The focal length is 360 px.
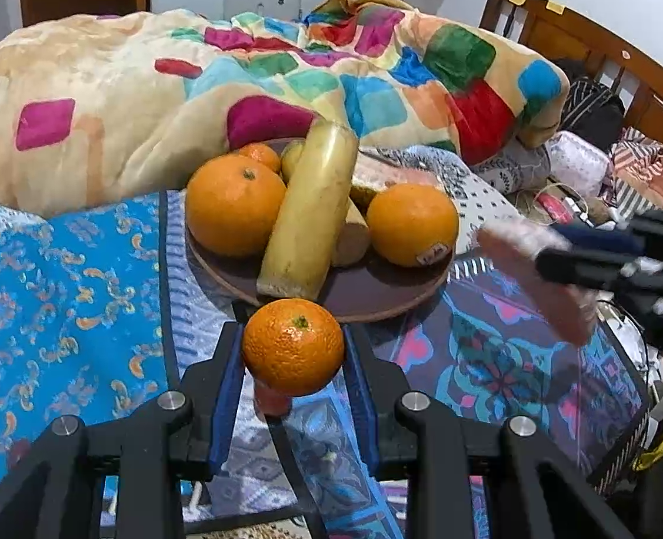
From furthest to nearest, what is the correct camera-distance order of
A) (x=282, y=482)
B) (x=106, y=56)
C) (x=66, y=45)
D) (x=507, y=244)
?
1. (x=106, y=56)
2. (x=66, y=45)
3. (x=507, y=244)
4. (x=282, y=482)

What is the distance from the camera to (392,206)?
0.221 metres

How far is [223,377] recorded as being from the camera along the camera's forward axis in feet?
0.296

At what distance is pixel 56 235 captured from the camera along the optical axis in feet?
0.680

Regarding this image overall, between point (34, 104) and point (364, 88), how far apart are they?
20.94 inches

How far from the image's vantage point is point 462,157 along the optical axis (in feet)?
1.955

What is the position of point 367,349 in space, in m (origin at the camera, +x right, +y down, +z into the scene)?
(0.011, 0.023, 0.104)

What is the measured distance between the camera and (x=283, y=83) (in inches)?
20.23

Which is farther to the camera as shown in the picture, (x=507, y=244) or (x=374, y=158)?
(x=374, y=158)

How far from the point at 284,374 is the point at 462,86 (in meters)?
0.707

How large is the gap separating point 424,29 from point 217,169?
2.316 feet

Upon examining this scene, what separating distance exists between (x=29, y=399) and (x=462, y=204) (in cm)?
36.9

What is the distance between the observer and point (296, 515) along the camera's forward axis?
0.449ft

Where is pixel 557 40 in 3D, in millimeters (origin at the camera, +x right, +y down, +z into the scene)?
(939, -870, 1016)

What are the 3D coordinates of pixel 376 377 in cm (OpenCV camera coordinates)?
(1.2, 2.9, 9.3)

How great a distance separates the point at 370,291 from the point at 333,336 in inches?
4.61

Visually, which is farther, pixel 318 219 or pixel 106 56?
pixel 106 56

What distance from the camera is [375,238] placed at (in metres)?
0.227

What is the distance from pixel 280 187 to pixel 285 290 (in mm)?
69

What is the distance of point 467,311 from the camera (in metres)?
0.240

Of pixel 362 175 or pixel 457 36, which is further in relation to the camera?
pixel 457 36

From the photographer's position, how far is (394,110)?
0.546 meters

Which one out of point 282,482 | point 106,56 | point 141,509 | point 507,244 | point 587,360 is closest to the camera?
point 141,509
